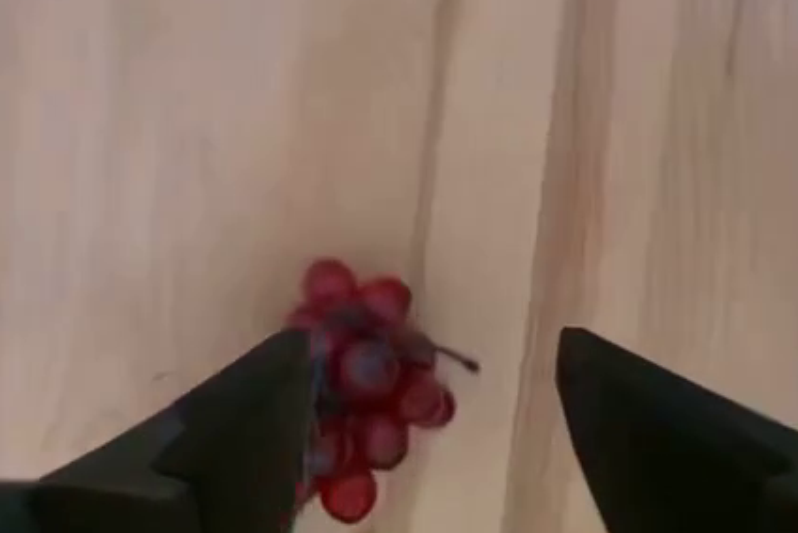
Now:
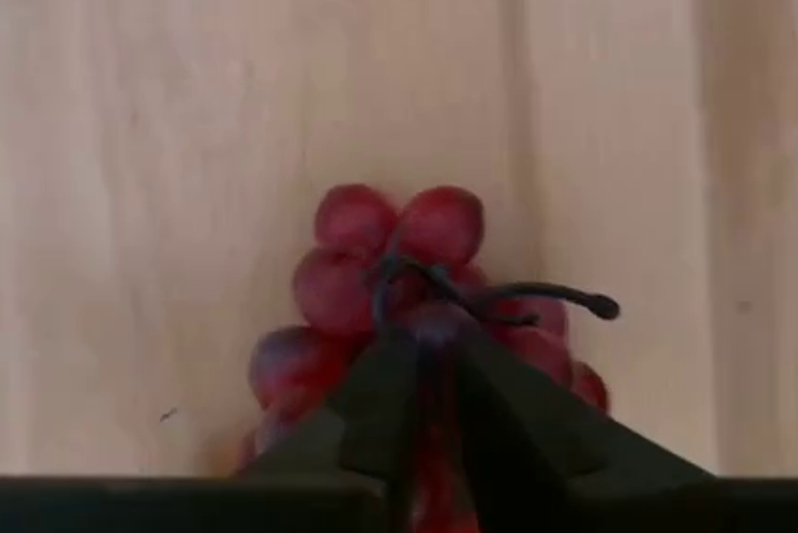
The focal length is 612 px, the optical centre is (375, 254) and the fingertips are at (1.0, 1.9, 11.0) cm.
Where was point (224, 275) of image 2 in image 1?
[217, 296]
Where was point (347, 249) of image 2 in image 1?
[325, 302]
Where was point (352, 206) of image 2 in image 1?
[331, 276]
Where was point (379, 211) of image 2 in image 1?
[347, 282]
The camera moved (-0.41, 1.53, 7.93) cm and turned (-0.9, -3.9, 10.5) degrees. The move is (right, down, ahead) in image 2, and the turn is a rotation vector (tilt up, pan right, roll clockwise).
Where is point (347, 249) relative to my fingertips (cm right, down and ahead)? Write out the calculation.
Match in image 1: (325, 302)
Lens distortion: small
Corrected for the turn = (325, 302) rotated by (0.9, 3.9, -10.5) degrees = (375, 297)
Disparity in y = 297 − 249 = 48 px
Pixels from centre = 297 − 254 = 43 px
Depth = (focal length × move down − pixels from centre × move ahead) / disparity = (612 × 1.53 − 43 × 7.93) / 48 = (936.36 − 340.99) / 48 = 595.37 / 48 = 12.4 cm
Right of the camera = (x − centre x) × depth / focal length = (347 − 375) × 12.4 / 612 = -0.6 cm
Down from the camera = (y − centre y) × depth / focal length = (249 − 254) × 12.4 / 612 = -0.1 cm
From the fingertips = (right, down, depth) − fingertips = (-0.6, -0.1, 12.4) − (1.0, 1.9, 11.0) = (-1.6, -2.0, 1.4) cm
If I closed now, would that point be between the fingertips? no
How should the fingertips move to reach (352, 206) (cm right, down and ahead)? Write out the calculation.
Match in image 1: (331, 276)
Lens distortion: small
Corrected for the turn = (331, 276) rotated by (0.9, 3.9, -10.5) degrees = (376, 270)
Disparity in y = 270 − 206 = 64 px
Pixels from centre = 270 − 254 = 16 px
Depth = (focal length × move down − pixels from centre × move ahead) / disparity = (612 × 1.53 − 16 × 7.93) / 64 = (936.36 − 126.88) / 64 = 809.48 / 64 = 12.6 cm
Right of the camera = (x − centre x) × depth / focal length = (352 − 375) × 12.6 / 612 = -0.5 cm
Down from the camera = (y − centre y) × depth / focal length = (206 − 254) × 12.6 / 612 = -1.0 cm
From the fingertips = (right, down, depth) − fingertips = (-0.5, -1.0, 12.6) − (1.0, 1.9, 11.0) = (-1.5, -2.9, 1.6) cm
If I closed now, would that point be between the fingertips? no
